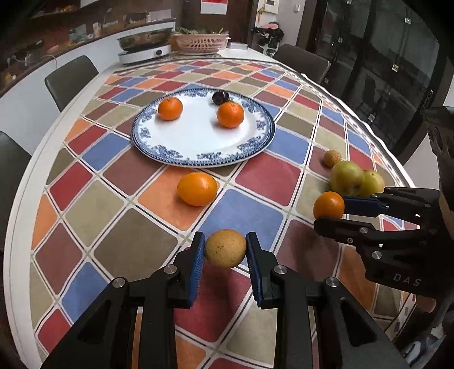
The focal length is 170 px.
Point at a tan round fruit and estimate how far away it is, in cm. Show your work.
Position in the image: (226, 246)
Edges: (205, 248), (245, 248)
Size in the image = 245 − 205 = 40 px
Physical size ≈ 2.6 cm
Depth = focal length × physical size ÷ size in the image = 170 × 2.6 ÷ 40 = 11.1 cm
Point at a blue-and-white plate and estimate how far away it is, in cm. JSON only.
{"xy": [193, 140], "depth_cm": 22.7}
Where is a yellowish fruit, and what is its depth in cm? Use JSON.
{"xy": [374, 183], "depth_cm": 16.6}
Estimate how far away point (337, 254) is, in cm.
15.3
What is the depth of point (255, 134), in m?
0.235
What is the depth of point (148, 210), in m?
0.166
